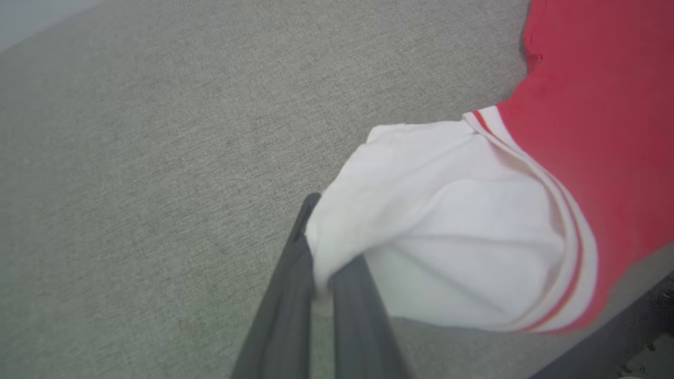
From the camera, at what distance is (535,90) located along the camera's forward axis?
16.8 cm

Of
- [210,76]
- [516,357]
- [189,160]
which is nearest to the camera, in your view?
[516,357]

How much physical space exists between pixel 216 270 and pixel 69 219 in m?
0.109

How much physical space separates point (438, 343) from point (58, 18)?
1.676 ft

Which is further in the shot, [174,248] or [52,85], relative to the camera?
[52,85]

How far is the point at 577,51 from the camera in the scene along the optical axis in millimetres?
179

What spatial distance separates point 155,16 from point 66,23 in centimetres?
14.3

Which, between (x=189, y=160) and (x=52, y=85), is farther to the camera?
(x=52, y=85)

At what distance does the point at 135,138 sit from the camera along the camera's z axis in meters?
0.176

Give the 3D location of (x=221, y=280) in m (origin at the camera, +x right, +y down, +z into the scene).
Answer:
(-0.062, 0.053, 0.137)

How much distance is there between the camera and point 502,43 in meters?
0.181

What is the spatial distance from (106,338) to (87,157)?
122 millimetres

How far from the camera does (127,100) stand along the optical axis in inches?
7.60

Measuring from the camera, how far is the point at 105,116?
0.620 feet

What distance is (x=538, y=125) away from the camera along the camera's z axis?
0.158m

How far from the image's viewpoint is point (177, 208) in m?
0.152

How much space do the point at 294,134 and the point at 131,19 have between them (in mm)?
247

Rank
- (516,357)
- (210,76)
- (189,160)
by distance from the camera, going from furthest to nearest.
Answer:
(210,76)
(189,160)
(516,357)

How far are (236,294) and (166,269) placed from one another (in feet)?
0.142

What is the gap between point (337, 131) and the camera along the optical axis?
0.536 ft

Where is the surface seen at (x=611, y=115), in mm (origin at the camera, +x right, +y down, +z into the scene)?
(174, -42, 156)

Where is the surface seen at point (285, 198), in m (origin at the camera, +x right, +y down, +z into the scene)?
(-0.030, 0.010, 0.149)

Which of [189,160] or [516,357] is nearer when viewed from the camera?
[516,357]
